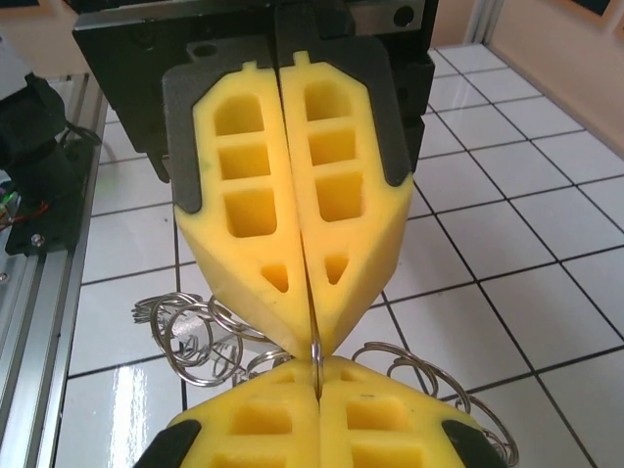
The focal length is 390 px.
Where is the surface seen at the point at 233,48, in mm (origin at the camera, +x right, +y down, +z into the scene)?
(-20, -47, 98)

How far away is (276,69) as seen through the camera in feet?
0.319

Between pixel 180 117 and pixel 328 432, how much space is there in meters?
0.071

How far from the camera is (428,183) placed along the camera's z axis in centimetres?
49.7

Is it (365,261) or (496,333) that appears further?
(496,333)

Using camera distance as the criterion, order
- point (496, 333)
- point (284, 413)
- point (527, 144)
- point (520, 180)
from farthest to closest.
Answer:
point (527, 144)
point (520, 180)
point (496, 333)
point (284, 413)

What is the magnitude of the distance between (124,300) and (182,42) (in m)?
0.340

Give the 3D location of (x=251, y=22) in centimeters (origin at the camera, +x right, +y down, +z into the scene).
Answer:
(-1.6, -5.6, 10.2)

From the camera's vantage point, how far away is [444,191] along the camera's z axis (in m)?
0.488

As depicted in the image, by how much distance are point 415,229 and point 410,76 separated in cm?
33.6

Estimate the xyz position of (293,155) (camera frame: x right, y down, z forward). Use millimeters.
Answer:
(-4, -17, 84)

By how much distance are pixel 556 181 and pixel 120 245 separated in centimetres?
54.2

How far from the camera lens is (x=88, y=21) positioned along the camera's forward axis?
100 mm

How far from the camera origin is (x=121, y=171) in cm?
51.0

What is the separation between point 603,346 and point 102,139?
65.4cm

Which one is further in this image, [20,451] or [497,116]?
[497,116]

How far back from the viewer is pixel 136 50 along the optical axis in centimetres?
10.2

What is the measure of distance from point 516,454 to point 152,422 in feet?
0.938

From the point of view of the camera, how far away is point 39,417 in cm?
31.2

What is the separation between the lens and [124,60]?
4.09 inches

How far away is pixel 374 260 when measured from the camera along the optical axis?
3.14 inches

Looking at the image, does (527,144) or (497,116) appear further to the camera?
(497,116)

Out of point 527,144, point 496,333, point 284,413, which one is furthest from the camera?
point 527,144
